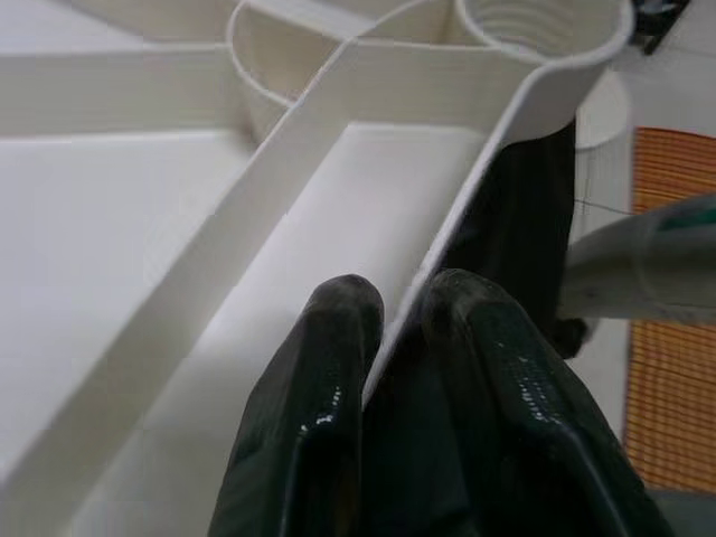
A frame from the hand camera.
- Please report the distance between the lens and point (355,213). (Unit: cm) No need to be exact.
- 15 centimeters
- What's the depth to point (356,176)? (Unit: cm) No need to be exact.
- 15 centimeters
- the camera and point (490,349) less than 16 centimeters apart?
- yes
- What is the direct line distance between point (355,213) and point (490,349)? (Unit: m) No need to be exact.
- 0.09 meters
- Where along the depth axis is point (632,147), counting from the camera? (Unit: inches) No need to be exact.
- 36 inches
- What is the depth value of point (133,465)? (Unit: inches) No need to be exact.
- 4 inches
